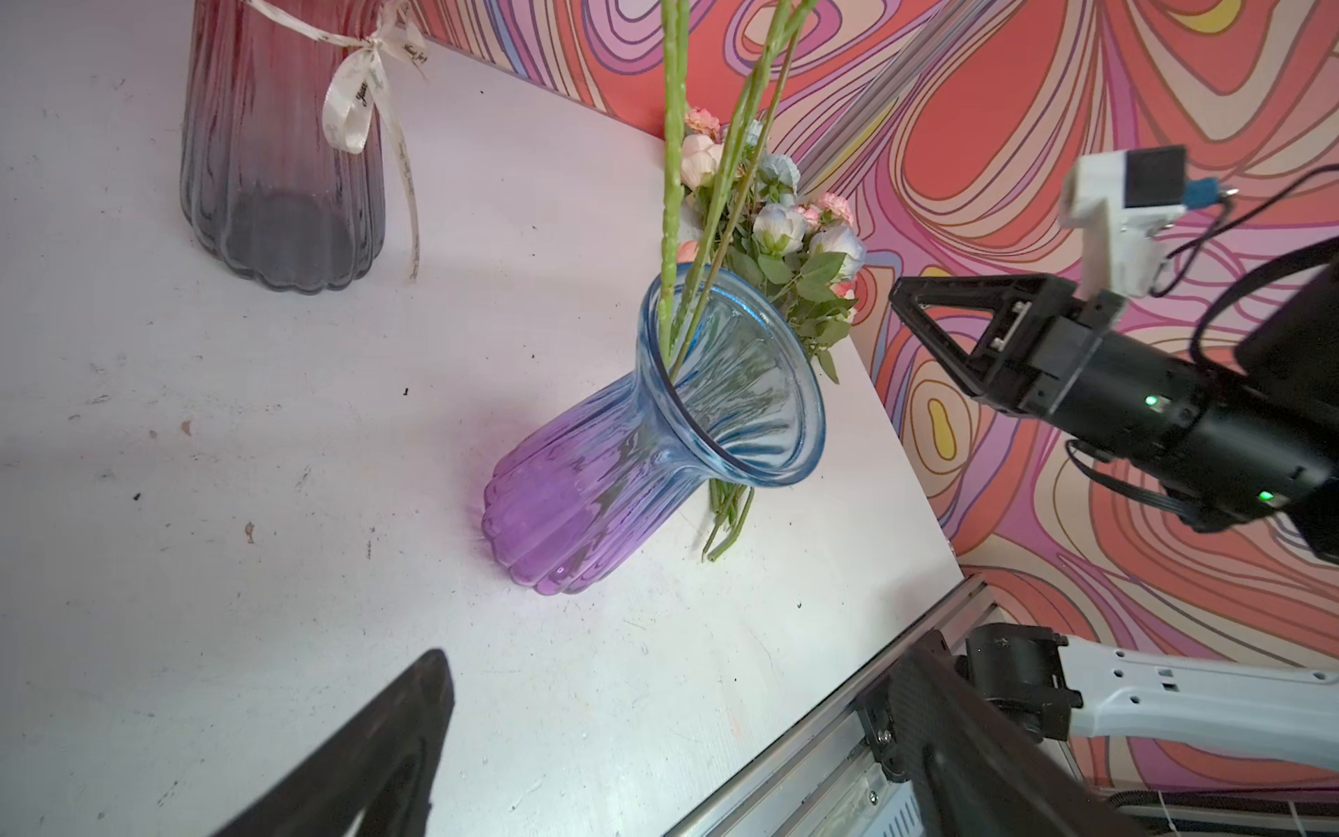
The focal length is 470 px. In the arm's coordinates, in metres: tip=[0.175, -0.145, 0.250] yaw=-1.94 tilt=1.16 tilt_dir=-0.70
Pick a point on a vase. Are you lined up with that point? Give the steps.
Vase: at (588, 486)
Spot straight below the gripper: (408, 722)
Offset right in the picture: about 0.034 m
Offset up in the picture: about 0.094 m
Picture right, in the arm's axes = (cos(yaw), sin(yaw)) = (cos(-1.94), sin(-1.94)) = (-0.361, -0.933)
Picture up, in the arm's axes = (-sin(yaw), cos(yaw)) = (0.933, -0.361)
Move = offset right * picture right + offset up * picture up = 0.034 * (-0.361, -0.933) + 0.094 * (0.933, -0.361) = (0.075, -0.066) m
Goal = tip + move = (0.175, -0.145) + (0.075, -0.066) = (0.250, -0.211) m
Length of the move = sqrt(0.075^2 + (-0.066)^2) = 0.100 m
Lined up (within 0.02 m)? 0.100 >= 0.02, so no
